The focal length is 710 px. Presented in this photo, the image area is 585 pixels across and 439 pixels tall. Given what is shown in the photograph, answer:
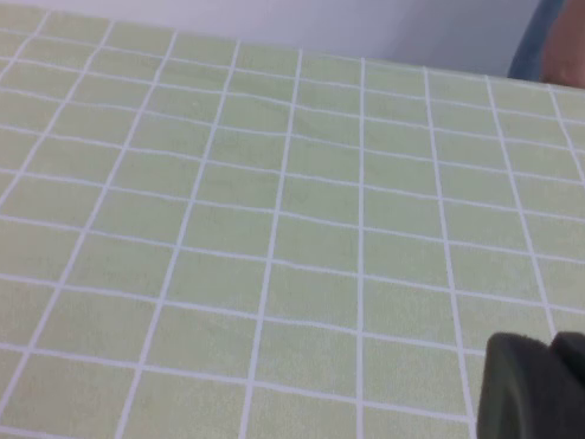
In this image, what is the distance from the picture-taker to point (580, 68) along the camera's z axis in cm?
66.1

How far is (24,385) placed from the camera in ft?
1.12

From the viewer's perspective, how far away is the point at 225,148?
51.3 centimetres

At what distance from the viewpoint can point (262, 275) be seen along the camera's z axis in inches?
16.50

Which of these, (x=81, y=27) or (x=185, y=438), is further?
(x=81, y=27)

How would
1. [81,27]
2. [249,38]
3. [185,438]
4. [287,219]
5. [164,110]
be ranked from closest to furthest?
[185,438] < [287,219] < [164,110] < [81,27] < [249,38]

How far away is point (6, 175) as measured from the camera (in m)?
0.46

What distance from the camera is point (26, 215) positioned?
434 millimetres

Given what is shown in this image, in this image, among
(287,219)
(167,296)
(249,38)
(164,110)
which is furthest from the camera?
(249,38)

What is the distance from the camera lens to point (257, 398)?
35.3 centimetres

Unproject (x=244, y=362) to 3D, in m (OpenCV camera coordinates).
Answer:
(-0.025, 0.074, 0.368)

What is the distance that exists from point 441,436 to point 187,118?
300 millimetres

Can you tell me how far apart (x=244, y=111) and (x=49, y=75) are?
156mm

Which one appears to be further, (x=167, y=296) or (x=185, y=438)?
(x=167, y=296)

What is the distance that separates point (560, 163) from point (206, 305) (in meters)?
0.30

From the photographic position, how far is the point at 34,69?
22.24 inches

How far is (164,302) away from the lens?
1.291 feet

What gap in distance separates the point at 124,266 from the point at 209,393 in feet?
0.33

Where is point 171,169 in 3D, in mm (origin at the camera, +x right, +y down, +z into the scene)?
(-83, -34, 486)

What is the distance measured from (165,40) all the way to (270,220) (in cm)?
24.6

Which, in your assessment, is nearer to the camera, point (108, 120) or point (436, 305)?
point (436, 305)

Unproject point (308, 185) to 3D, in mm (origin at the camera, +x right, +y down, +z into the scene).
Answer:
(11, -24, 492)

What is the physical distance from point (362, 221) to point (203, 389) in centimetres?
17.0
